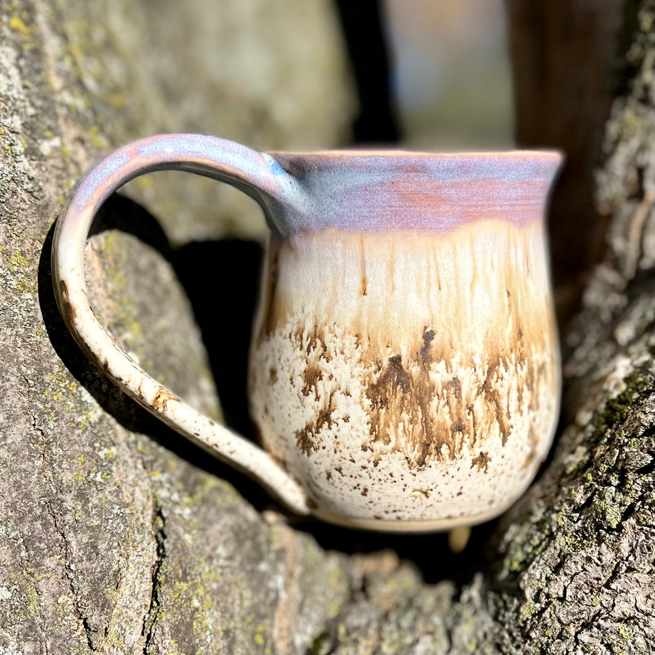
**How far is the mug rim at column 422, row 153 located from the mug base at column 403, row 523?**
10.5 cm

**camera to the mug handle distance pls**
22.6 cm

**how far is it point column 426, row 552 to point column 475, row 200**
13.5 cm

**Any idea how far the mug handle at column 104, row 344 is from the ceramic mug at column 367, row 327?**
6.9 cm

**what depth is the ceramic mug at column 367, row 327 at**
23.5 cm

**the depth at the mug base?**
25.3 cm

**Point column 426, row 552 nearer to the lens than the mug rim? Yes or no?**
No

